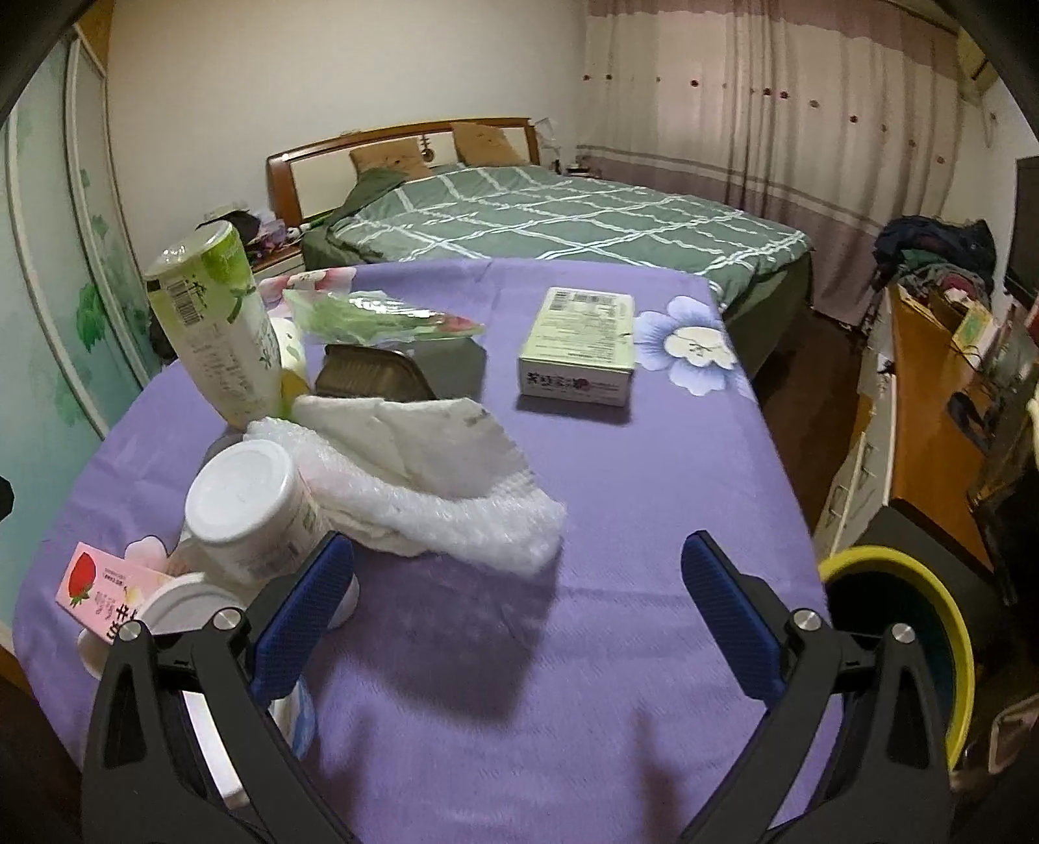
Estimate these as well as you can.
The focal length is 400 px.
Test: the green box width greater than 0.2 m?
No

Farther one, the green box or the jar?
The green box, I'd say.

How far does the green box at x=578, y=348 sit from the jar at x=250, y=513? Answer in m.
About 0.215 m.

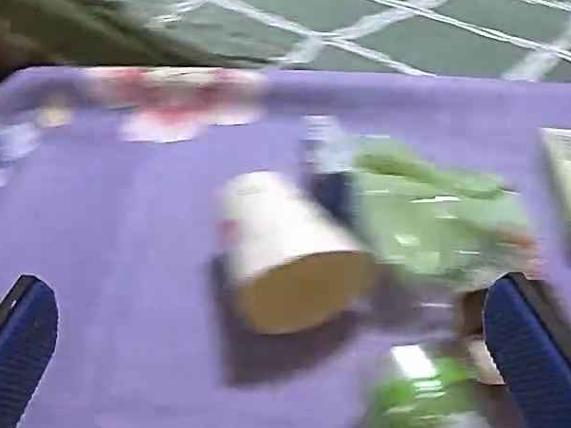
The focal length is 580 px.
Test: the paper cup width greater than 0.046 m?
Yes

